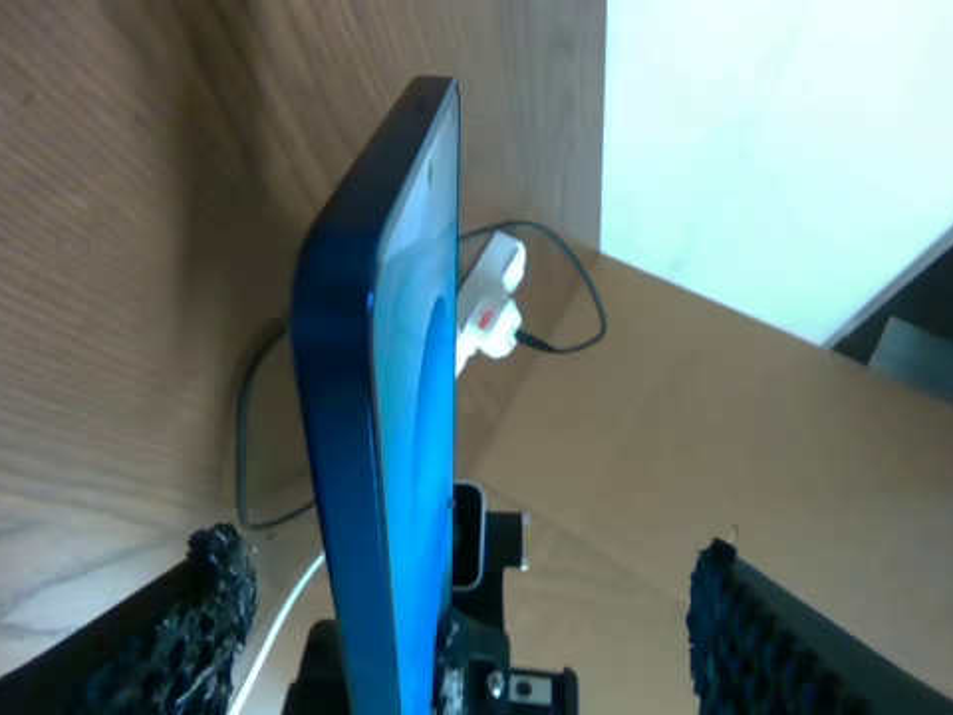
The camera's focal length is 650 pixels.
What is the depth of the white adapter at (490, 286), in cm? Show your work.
Physical size ≈ 11.0 cm
Edge pixels: (486, 354), (494, 233)
Apparent size = √((494 - 486)² + (354 - 233)²) = 121 px
Distance = focal length × physical size / apparent size = 650 × 11.0 / 121 = 59.1 cm
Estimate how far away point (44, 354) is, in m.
0.241
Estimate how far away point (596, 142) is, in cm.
75.1
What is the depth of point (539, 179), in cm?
63.6
